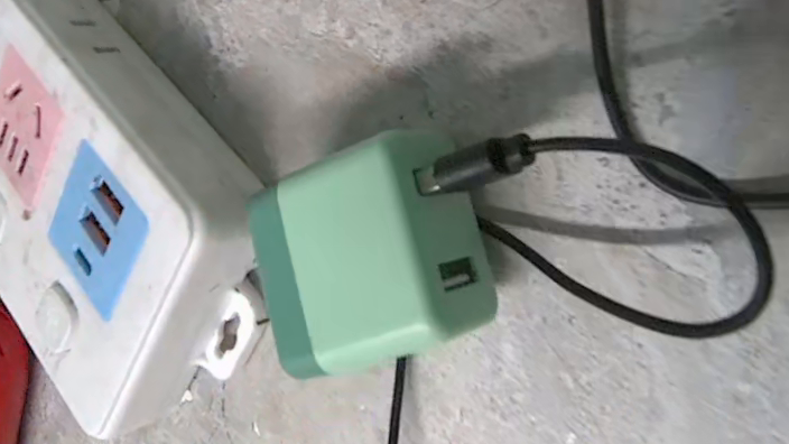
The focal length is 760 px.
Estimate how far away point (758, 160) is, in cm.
13.4
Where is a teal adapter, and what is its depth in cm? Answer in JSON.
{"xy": [376, 267], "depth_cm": 14.9}
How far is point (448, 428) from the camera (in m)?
0.174
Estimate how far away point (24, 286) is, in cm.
22.0
